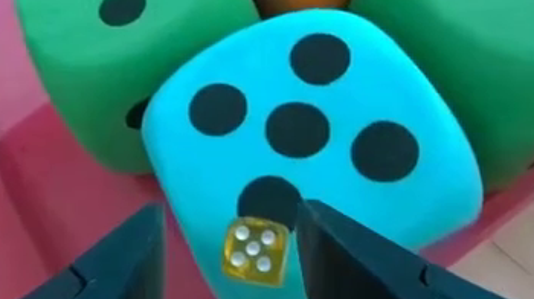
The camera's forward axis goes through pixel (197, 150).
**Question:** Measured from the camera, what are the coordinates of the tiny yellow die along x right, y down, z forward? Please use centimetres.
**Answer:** (1.5, 2.4, 12.2)

